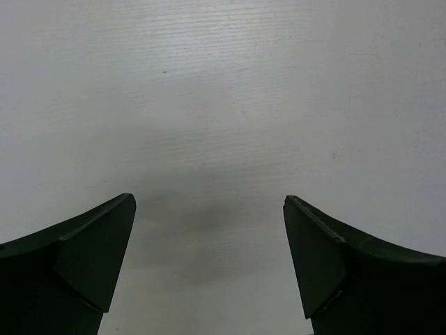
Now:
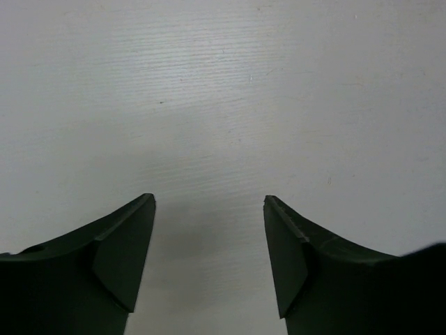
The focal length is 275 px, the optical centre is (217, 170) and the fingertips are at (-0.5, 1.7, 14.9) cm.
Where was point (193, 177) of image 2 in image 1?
[196, 148]
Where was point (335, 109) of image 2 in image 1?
[345, 81]
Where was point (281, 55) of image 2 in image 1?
[290, 22]
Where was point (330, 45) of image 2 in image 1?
[344, 11]
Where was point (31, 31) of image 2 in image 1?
out of view
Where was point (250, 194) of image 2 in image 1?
[253, 166]
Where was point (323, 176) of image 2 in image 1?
[329, 151]
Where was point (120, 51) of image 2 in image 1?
[122, 17]
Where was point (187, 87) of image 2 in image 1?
[190, 56]
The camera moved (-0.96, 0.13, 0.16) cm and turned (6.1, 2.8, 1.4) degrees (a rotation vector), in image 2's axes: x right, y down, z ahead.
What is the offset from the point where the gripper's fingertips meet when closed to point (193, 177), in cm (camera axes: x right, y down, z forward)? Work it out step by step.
Match in image 1: (196, 148)
Lens distortion: small
Corrected for the turn = (196, 148) rotated by (-6.1, -2.8, -1.4) degrees = (182, 178)
Parallax in x = 182 - 193 = -11 px
Pixels from centre = 182 - 217 = -35 px
Depth = (focal length · move right - pixels from centre · move ahead) / parallax = (275 · (-0.96) - (-35) · 0.16) / (-11) = (-264 - (-5.6)) / (-11) = -258.4 / (-11) = 23.5 cm
Right of the camera = (x - centre x) · depth / focal length = (193 - 217) · 23.5 / 275 = -2.1 cm
Down from the camera = (y - centre y) · depth / focal length = (177 - 170) · 23.5 / 275 = 0.6 cm
From the fingertips = (right, down, depth) - fingertips = (-2.1, 0.6, 23.5) - (-0.5, 1.7, 14.9) = (-1.6, -1.1, 8.6) cm
Would the fingertips close on that exact spot? no
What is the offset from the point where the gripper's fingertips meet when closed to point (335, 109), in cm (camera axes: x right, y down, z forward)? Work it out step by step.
Match in image 1: (345, 81)
Lens distortion: small
Corrected for the turn = (345, 81) rotated by (-6.1, -2.8, -1.4) degrees = (324, 111)
Parallax in x = 324 - 335 = -11 px
Pixels from centre = 324 - 217 = 107 px
Depth = (focal length · move right - pixels from centre · move ahead) / parallax = (275 · (-0.96) - 107 · 0.16) / (-11) = (-264 - 17.12) / (-11) = -281.12 / (-11) = 25.6 cm
Right of the camera = (x - centre x) · depth / focal length = (335 - 217) · 25.6 / 275 = 11.0 cm
Down from the camera = (y - centre y) · depth / focal length = (109 - 170) · 25.6 / 275 = -5.7 cm
From the fingertips = (right, down, depth) - fingertips = (11.0, -5.7, 25.6) - (-0.5, 1.7, 14.9) = (11.5, -7.4, 10.7) cm
Would the fingertips close on that exact spot? no
